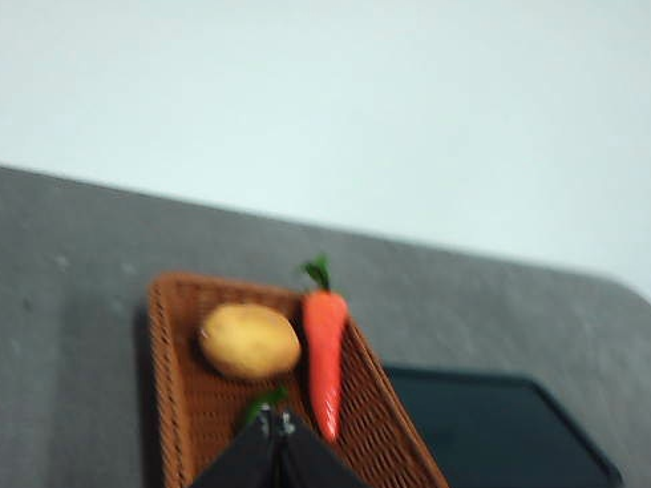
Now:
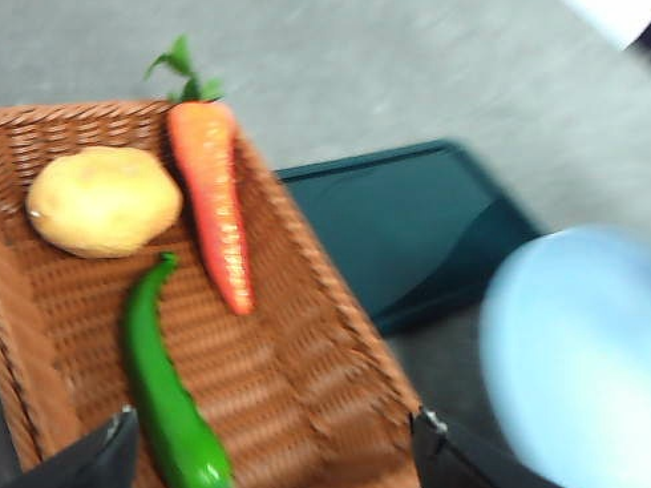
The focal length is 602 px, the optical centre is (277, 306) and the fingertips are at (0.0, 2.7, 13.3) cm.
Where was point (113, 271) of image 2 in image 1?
[240, 389]
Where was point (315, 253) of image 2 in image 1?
[395, 401]
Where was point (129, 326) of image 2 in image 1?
[242, 424]
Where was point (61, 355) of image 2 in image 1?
[194, 430]
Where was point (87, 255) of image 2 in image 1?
[226, 374]
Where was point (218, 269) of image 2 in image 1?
[317, 401]
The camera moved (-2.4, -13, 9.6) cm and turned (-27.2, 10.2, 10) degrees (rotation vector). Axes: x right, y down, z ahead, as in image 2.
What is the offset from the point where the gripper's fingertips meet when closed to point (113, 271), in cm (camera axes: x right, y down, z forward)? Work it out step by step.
In image 1: (240, 389)
Lens distortion: small
Without the rotation = (240, 389) rotated by (27.2, -10.2, -10) degrees = (114, 110)
Parallax in y = 110 - 271 = -161 px
Pixels from centre = 110 - 306 = -196 px
Depth = (focal length * move down - pixels from centre * move ahead) / parallax = (602 * (-13) - (-196) * 9.6) / (-161) = (-7826 - (-1881.6)) / (-161) = -5944.4 / (-161) = 36.9 cm
Right of the camera = (x - centre x) * depth / focal length = (113 - 277) * 36.9 / 602 = -10.1 cm
Down from the camera = (y - centre y) * depth / focal length = (271 - 306) * 36.9 / 602 = -2.1 cm
Offset = (right, down, depth) - fingertips = (-10.1, -2.1, 36.9) - (0.0, 2.7, 13.3) = (-10.1, -4.8, 23.6) cm
Between the fingers? no
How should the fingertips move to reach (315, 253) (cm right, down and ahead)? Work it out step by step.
In image 1: (395, 401)
Lens distortion: small
Without the rotation = (395, 401) rotated by (27.2, -10.2, -10) degrees = (277, 96)
Parallax in y = 96 - 253 = -157 px
Pixels from centre = 96 - 306 = -210 px
Depth = (focal length * move down - pixels from centre * move ahead) / parallax = (602 * (-13) - (-210) * 9.6) / (-157) = (-7826 - (-2016)) / (-157) = -5810 / (-157) = 37.0 cm
Right of the camera = (x - centre x) * depth / focal length = (315 - 277) * 37.0 / 602 = 2.3 cm
Down from the camera = (y - centre y) * depth / focal length = (253 - 306) * 37.0 / 602 = -3.3 cm
Offset = (right, down, depth) - fingertips = (2.3, -3.3, 37.0) - (0.0, 2.7, 13.3) = (2.3, -6.0, 23.7) cm
Between the fingers? no
